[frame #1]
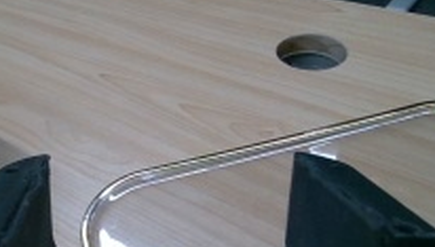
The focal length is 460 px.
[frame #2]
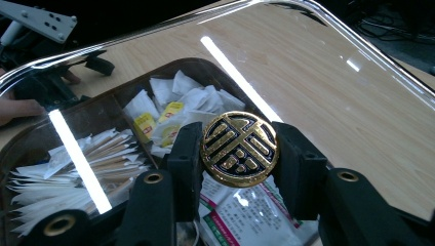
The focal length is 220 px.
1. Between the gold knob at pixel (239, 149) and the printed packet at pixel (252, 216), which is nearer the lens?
The gold knob
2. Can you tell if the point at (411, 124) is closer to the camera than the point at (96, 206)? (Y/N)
N
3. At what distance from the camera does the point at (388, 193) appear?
9.5 inches
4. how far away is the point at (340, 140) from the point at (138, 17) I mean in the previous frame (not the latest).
8.6 inches
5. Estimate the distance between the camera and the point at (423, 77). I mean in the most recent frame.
13.7 inches
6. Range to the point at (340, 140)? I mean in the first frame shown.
11.4 inches
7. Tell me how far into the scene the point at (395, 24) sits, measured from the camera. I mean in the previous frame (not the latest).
15.3 inches
